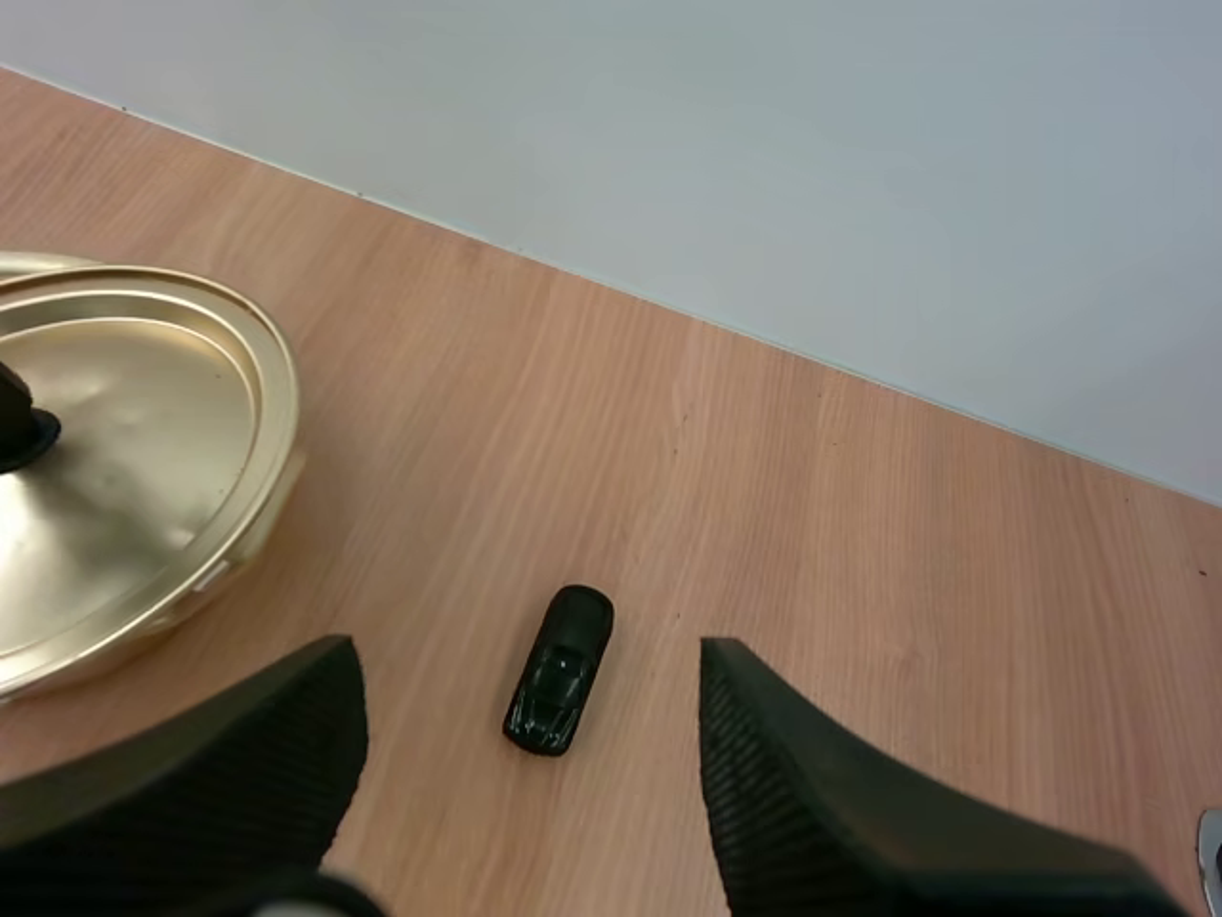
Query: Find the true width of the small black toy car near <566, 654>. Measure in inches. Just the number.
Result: 1.1
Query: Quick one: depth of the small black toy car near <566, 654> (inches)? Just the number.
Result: 11.5
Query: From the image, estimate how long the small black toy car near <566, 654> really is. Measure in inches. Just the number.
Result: 2.6
